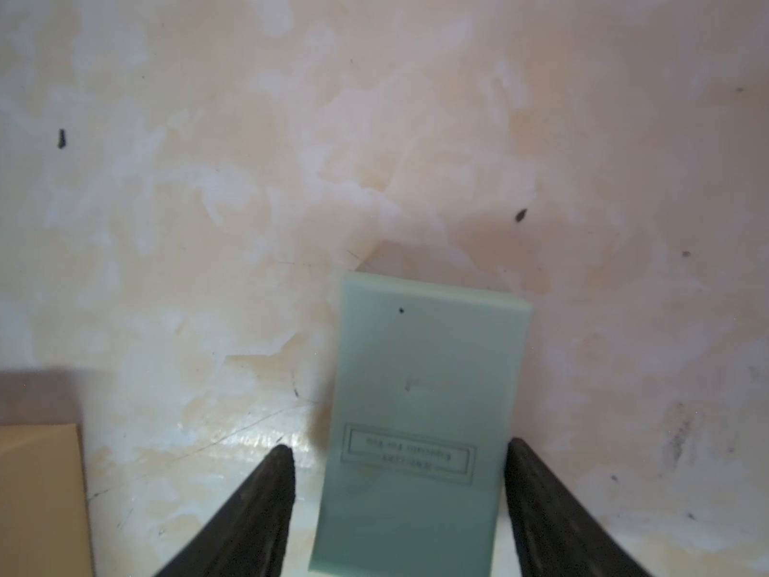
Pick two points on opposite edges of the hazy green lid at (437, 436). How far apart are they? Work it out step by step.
True size: about 4.8 cm
Endpoints: (330, 421), (506, 447)
Size in the image = sqrt((506 - 330)^2 + (447 - 421)^2) = 178 px
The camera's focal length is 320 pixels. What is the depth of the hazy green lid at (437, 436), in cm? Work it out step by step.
Depth = focal length * true size / size in the image = 320 * 4.8 / 178 = 8.6 cm
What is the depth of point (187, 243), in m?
0.109
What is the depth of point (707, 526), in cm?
10.0
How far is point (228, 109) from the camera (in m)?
0.106
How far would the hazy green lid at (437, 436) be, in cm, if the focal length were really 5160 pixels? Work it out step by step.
Depth = focal length * true size / size in the image = 5160 * 4.8 / 178 = 139.1 cm
